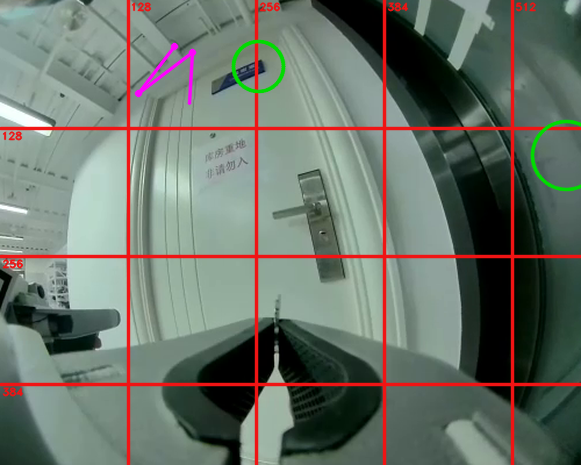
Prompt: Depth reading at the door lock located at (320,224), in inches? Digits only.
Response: 19.8

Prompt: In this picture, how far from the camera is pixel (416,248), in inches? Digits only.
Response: 16.0

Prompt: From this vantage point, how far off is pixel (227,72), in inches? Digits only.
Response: 27.6

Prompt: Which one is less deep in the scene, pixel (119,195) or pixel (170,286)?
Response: pixel (170,286)

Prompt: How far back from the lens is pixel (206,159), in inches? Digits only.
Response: 25.4

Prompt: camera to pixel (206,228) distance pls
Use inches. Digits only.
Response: 23.9

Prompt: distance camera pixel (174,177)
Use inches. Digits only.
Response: 26.8

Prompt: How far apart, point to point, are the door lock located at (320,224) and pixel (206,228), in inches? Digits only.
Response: 16.2

